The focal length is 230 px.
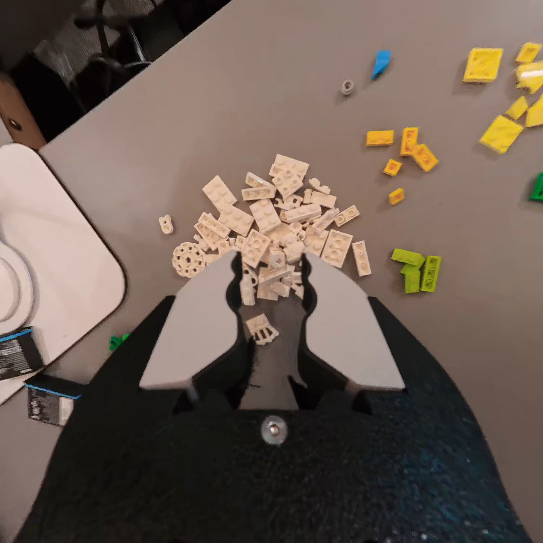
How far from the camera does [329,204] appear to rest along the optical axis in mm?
159

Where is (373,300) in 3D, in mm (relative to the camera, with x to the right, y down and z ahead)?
(41, 12, 91)

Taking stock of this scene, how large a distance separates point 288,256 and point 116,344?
0.544ft

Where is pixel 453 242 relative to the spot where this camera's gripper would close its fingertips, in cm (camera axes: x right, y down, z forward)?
(12.3, -1.0, 1.1)

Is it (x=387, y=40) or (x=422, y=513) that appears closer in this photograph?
(x=422, y=513)

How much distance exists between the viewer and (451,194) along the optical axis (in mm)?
151

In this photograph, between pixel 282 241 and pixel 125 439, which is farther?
pixel 282 241

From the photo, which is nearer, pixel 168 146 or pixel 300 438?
pixel 300 438

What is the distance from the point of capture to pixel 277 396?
7.30 inches

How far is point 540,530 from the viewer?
0.165 meters

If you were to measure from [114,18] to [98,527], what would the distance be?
1.289 ft

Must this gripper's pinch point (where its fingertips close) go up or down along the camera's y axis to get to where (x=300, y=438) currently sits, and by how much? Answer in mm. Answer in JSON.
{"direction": "down", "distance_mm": 45}

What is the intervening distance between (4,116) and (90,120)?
0.090m

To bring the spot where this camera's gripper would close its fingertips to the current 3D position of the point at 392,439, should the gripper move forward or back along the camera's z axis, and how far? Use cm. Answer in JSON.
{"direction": "back", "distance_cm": 9.5}

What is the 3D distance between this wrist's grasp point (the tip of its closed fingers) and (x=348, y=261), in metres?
0.061

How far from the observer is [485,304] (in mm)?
155

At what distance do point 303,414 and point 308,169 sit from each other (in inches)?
6.07

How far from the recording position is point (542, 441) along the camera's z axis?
0.520 feet

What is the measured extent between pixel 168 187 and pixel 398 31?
0.618 ft

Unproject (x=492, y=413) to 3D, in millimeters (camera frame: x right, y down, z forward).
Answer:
(157, 101, 162)

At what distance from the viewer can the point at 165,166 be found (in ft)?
0.587

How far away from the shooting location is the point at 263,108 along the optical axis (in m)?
0.163

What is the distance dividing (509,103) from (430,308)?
0.136 m

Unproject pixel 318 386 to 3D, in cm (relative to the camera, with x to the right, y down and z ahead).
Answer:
(1.5, 3.7, 7.3)

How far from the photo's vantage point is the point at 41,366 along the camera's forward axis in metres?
0.208
